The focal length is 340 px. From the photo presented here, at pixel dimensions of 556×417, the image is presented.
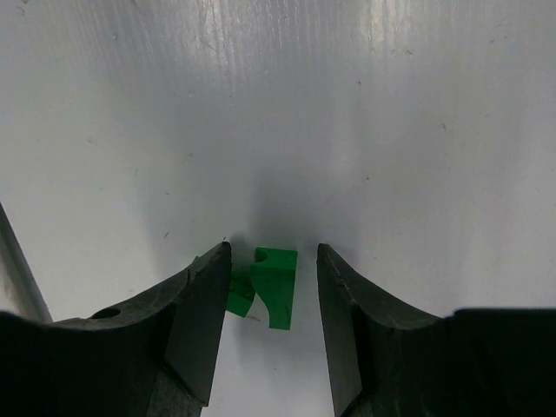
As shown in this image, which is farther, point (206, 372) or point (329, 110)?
point (329, 110)

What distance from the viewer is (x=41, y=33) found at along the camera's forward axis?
12.9 cm

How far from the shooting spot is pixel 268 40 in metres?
0.123

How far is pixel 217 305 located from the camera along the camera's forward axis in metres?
0.122

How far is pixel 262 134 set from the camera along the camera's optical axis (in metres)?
0.135

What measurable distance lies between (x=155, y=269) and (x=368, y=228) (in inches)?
3.98

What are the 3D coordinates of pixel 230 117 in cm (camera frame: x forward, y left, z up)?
(13.4, 2.1, 3.5)

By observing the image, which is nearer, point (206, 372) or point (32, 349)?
point (32, 349)

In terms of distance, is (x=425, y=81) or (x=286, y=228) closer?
(x=425, y=81)

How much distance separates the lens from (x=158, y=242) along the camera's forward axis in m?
0.158

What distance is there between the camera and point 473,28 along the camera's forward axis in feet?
0.380

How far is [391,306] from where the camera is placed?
3.12 inches

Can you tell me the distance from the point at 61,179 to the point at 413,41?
0.155 metres

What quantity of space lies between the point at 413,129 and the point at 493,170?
0.036 m

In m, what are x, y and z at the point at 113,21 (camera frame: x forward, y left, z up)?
(0.125, 0.063, 0.068)

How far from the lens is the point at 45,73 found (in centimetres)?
13.4

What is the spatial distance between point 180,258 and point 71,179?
59mm
